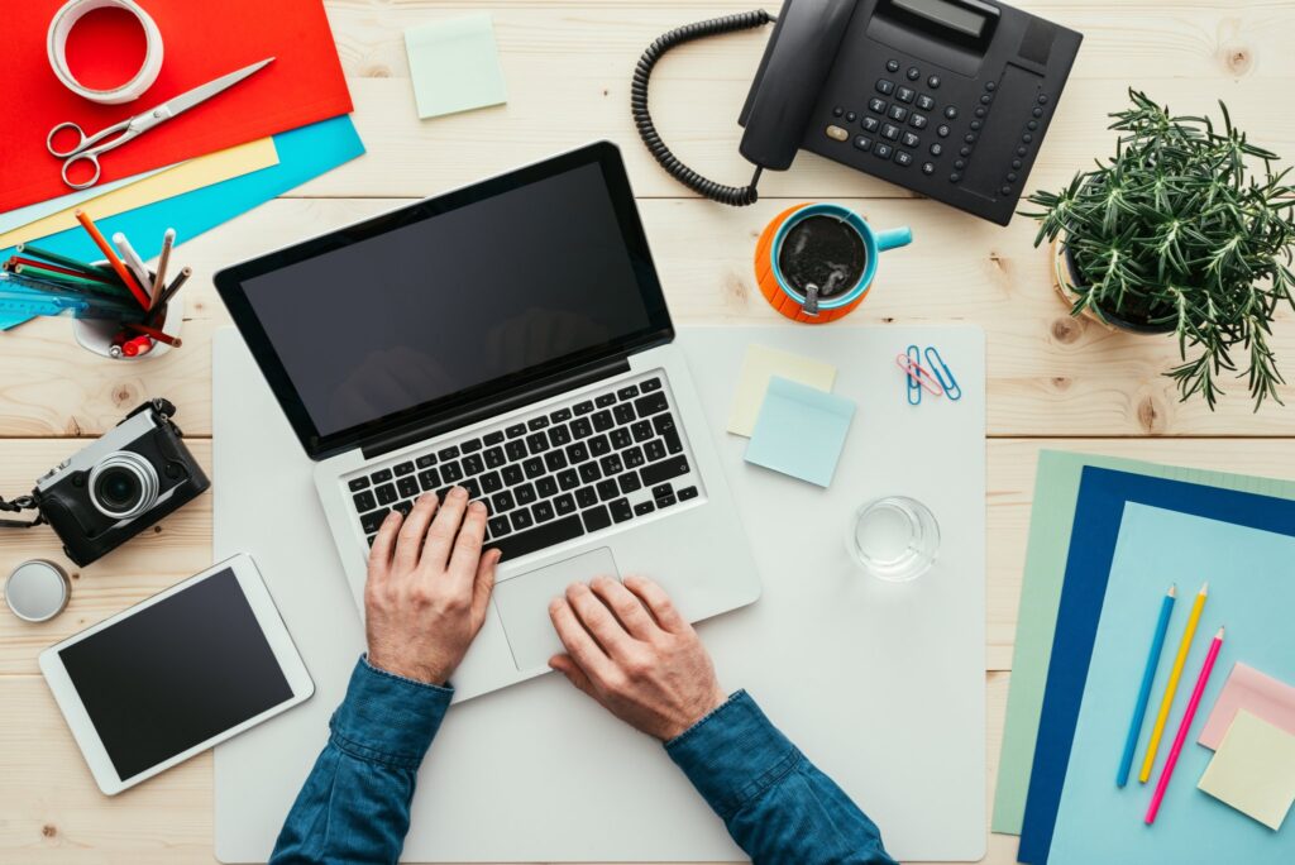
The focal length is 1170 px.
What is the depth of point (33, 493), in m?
0.985
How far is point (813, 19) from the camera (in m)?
0.963
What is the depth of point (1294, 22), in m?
1.019
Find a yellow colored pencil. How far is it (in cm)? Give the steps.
Location: (1172, 684)
Edge pixels: (1141, 779), (1205, 583)
Size in pixels = sqrt((1205 - 1141)^2 + (779 - 583)^2) = 206 px
Physical size ≈ 17.6 cm
Distance from the camera = focal length * physical size / size in pixels = 1170 * 17.6 / 206 = 100.0 cm
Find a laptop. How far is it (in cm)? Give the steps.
Location: (502, 395)
Edge pixels: (331, 232), (732, 608)
Size in pixels = sqrt((732 - 331)^2 + (608 - 232)^2) = 550 px
Physical size ≈ 44.6 cm
Distance from the camera = focal length * physical size / size in pixels = 1170 * 44.6 / 550 = 94.9 cm
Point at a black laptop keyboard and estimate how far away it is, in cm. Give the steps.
Location: (549, 471)
Edge pixels: (355, 503), (684, 447)
Size in pixels = sqrt((684 - 355)^2 + (503 - 447)^2) = 334 px
Physical size ≈ 27.6 cm
Distance from the camera = focal length * physical size / size in pixels = 1170 * 27.6 / 334 = 96.7 cm
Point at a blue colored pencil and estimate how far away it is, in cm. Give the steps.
Location: (1146, 687)
Edge pixels: (1121, 785), (1172, 586)
Size in pixels = sqrt((1172 - 1121)^2 + (785 - 586)^2) = 205 px
Physical size ≈ 17.5 cm
Distance from the camera = focal length * physical size / size in pixels = 1170 * 17.5 / 205 = 99.9 cm
